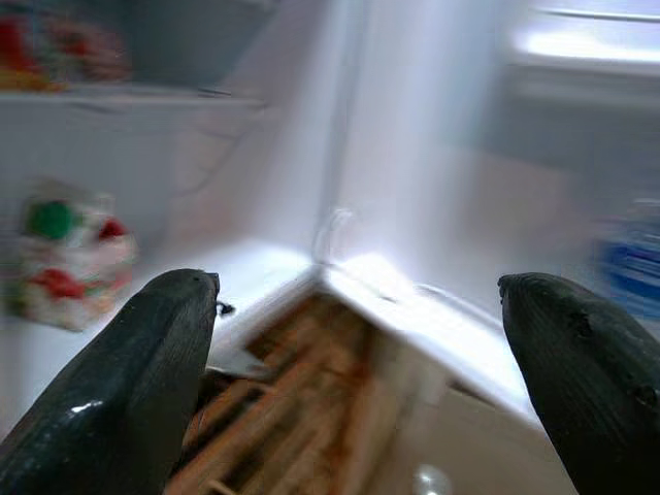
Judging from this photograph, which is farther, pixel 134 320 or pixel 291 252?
pixel 291 252

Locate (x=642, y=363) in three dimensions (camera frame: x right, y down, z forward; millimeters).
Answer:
(46, 18, 61)

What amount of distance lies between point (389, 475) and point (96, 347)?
3.079 feet

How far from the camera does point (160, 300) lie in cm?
7.3

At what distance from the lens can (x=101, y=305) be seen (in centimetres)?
33.7

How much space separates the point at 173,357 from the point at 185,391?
0.041 feet

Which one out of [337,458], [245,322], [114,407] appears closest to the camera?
[114,407]

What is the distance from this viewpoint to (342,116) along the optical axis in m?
0.45

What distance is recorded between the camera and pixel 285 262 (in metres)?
0.49

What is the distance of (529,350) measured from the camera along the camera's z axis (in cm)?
8.7

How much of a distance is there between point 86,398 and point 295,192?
1.484 ft

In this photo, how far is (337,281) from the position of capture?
1.626 ft

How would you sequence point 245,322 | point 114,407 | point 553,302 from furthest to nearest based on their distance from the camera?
point 245,322 → point 553,302 → point 114,407

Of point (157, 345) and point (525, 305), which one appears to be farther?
point (525, 305)

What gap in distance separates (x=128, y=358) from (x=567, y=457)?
7.6 cm

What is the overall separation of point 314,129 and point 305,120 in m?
0.01

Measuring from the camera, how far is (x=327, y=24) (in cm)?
42.2

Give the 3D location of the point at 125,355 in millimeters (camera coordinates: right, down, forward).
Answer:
(-31, 17, 62)

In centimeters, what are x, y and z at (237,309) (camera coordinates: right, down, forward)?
(-9.4, 6.7, 41.8)

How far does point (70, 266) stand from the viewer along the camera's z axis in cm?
31.8

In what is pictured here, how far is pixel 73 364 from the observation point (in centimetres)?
6.3

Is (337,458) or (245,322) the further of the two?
(337,458)
